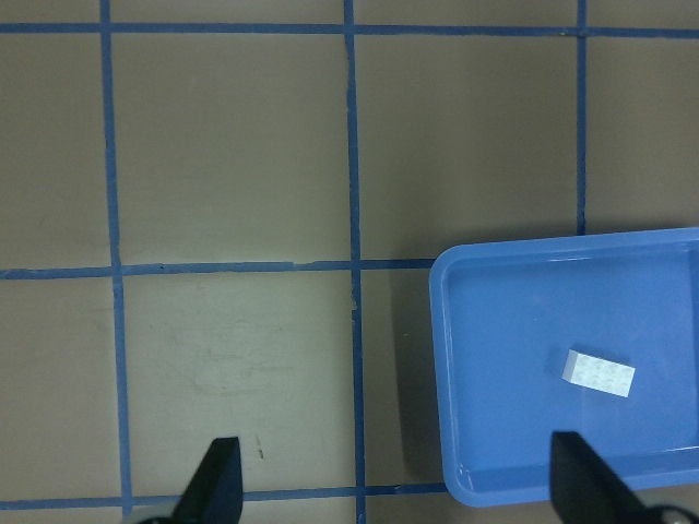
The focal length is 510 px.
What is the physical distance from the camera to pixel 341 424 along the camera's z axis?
53.1cm

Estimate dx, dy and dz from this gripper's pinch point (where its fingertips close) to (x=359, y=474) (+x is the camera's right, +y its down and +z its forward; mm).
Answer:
(-4, 165, 374)

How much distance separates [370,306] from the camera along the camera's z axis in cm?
52.8

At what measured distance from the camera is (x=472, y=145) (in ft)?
1.73

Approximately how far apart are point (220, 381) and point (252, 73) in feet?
1.04

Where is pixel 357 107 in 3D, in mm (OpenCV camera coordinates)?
(5, -161, 519)

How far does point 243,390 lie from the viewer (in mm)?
524

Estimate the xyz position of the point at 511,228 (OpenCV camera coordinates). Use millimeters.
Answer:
(168, -37, 533)

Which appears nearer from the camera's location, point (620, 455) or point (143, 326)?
point (143, 326)

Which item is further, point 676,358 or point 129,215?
point 676,358

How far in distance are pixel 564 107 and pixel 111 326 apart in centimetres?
51.9

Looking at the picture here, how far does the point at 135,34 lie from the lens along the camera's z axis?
50.2 centimetres

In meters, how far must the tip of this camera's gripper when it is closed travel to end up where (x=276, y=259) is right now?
0.38

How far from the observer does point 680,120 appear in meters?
0.54

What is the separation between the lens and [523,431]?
1.777ft

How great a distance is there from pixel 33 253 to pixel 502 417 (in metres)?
0.51

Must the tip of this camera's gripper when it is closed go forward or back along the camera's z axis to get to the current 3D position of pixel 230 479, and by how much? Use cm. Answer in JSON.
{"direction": "back", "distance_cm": 2.5}

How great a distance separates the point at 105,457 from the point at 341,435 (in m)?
0.24

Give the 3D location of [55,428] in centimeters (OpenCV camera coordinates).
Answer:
(-30.3, 16.8, 51.4)

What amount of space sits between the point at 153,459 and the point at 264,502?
0.406 feet

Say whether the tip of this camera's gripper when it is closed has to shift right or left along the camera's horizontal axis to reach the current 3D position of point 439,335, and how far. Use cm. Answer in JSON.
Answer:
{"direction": "right", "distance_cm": 7.4}

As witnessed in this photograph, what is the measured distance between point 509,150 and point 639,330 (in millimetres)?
240

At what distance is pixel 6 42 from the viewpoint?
1.623ft

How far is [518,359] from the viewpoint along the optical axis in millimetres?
538
